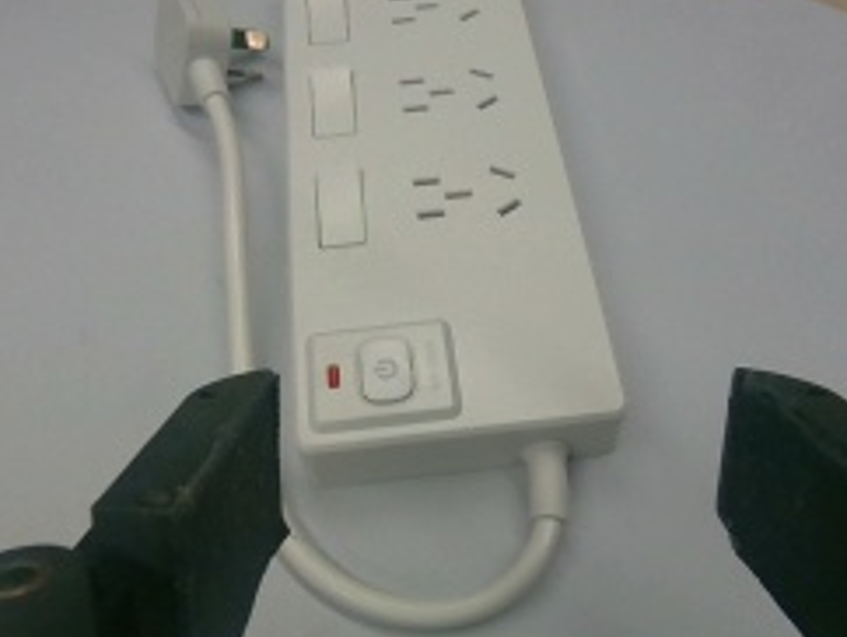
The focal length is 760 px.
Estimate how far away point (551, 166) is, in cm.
23.1
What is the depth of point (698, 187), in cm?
25.6
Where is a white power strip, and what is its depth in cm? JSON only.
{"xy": [453, 369], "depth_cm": 19.7}
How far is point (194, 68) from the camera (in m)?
0.258
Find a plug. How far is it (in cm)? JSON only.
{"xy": [204, 47], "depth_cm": 25.8}
